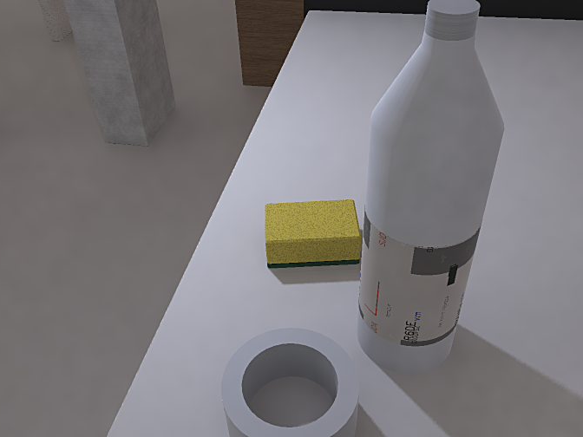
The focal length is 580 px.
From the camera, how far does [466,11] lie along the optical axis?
0.333 metres

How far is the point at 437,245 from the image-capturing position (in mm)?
410

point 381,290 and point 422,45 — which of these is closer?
point 422,45

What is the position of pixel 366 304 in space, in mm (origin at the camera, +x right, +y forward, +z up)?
(64, 491, -73)

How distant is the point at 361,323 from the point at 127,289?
3.877ft

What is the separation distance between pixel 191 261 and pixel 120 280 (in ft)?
3.444

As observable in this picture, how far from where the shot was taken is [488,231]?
25.53 inches

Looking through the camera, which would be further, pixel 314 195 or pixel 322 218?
pixel 314 195

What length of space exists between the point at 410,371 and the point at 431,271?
0.126 meters

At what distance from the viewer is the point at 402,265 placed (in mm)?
430

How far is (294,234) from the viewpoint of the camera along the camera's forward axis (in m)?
0.596

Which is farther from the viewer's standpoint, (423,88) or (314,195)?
(314,195)

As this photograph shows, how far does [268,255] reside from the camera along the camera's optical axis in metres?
0.602

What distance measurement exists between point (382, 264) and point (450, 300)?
0.065 metres

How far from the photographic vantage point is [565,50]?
982 millimetres

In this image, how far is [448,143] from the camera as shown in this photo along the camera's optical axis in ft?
1.176

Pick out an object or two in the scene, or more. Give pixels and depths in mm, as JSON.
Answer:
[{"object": "bottle", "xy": [426, 193], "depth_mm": 381}, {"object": "sponge", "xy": [311, 234], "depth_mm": 596}]

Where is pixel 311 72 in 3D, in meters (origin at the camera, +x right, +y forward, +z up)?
(0.032, 0.957, 0.243)
